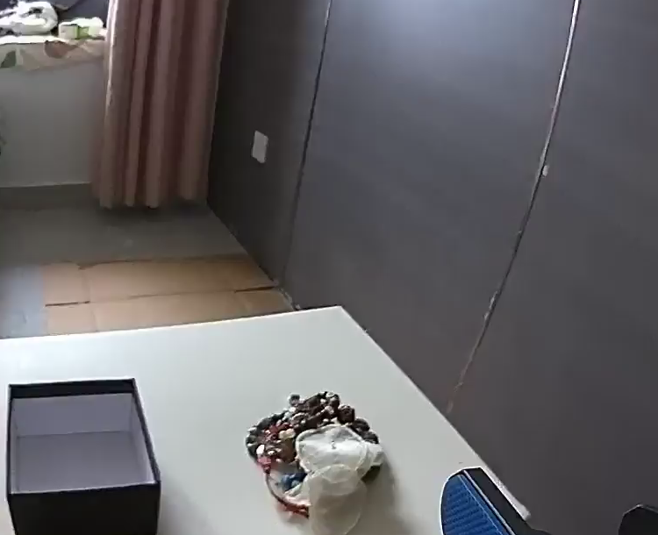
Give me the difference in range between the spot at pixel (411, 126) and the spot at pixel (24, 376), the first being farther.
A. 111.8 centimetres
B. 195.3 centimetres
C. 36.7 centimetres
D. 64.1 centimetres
D
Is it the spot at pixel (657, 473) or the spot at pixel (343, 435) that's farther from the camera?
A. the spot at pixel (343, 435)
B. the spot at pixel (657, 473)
B
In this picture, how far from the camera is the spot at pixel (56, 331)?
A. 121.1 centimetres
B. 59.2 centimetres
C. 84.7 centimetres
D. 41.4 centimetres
A
